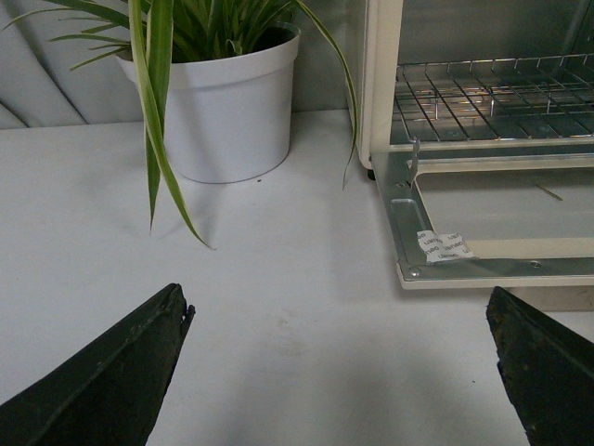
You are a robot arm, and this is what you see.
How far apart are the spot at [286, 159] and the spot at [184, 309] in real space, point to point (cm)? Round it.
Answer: approx. 35 centimeters
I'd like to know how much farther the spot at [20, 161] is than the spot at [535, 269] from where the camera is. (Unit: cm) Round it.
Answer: approx. 27 centimeters
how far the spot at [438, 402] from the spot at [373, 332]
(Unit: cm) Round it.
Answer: approx. 6 centimeters
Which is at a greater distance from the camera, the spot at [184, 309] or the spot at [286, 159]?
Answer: the spot at [286, 159]
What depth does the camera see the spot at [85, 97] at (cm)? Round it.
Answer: approx. 53 centimeters
